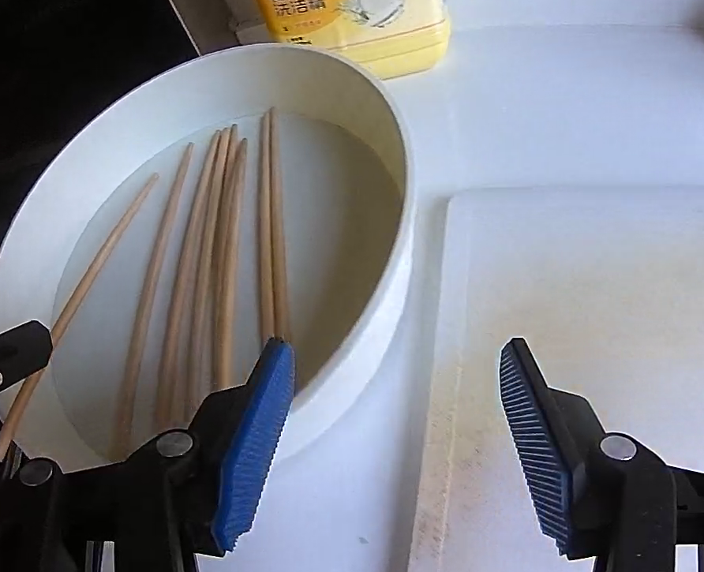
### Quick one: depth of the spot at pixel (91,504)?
7.0 centimetres

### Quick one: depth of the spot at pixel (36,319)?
29.3 centimetres

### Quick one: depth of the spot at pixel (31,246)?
29.8 centimetres

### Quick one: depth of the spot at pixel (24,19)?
31.6 centimetres

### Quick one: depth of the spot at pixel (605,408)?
19.5 centimetres

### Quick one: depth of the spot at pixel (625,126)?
27.8 centimetres

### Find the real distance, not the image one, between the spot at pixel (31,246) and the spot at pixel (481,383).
31.3 centimetres

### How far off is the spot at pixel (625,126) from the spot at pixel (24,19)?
50.6 centimetres

